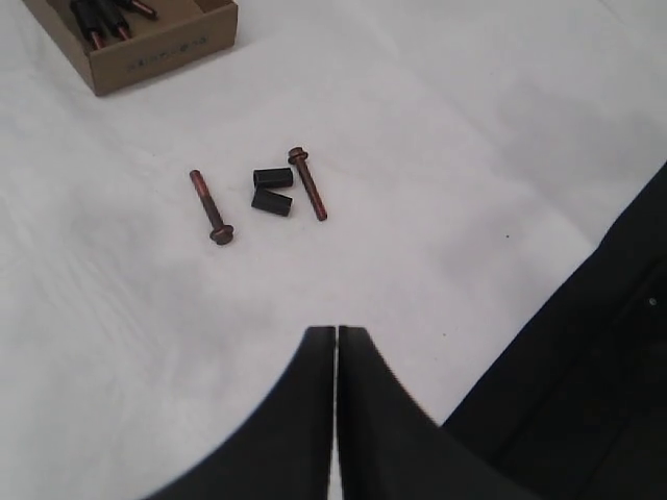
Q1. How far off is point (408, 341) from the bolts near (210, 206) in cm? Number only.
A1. 20.3

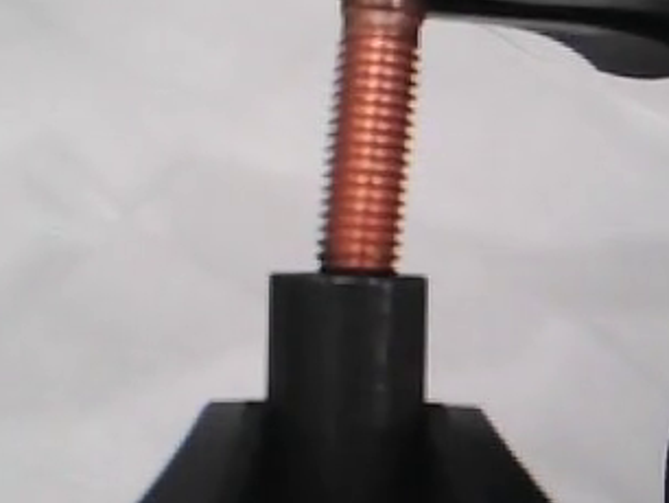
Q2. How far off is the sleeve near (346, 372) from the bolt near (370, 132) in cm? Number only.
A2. 2.7

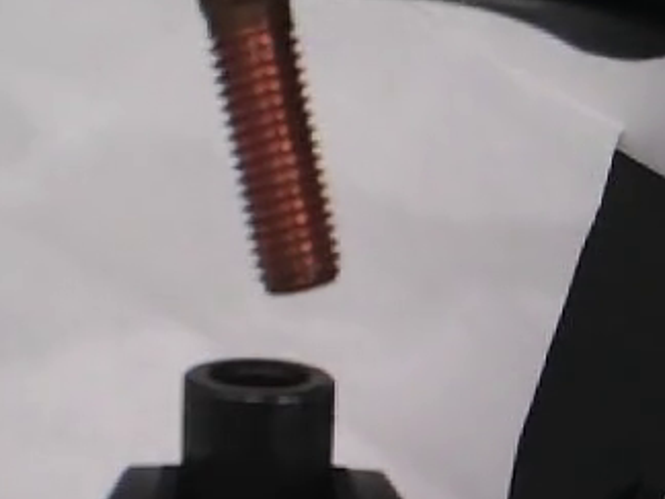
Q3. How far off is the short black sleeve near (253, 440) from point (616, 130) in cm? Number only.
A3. 66.3

